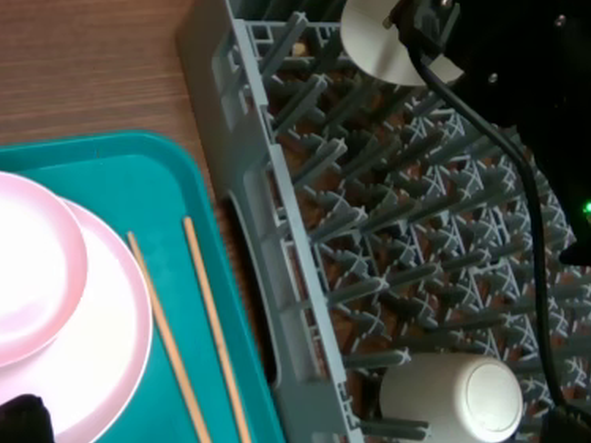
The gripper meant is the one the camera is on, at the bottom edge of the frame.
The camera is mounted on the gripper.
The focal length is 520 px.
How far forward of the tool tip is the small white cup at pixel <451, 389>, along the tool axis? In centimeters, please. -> 19.3 cm
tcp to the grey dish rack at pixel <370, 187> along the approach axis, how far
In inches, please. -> 14.7 in
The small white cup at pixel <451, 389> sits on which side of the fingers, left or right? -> right
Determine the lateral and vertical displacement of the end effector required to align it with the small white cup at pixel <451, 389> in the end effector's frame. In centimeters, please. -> right: 10.3 cm, down: 16.6 cm
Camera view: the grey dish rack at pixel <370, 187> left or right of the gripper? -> right
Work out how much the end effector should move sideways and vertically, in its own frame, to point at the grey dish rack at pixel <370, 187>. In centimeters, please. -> right: 6.7 cm, down: 9.0 cm
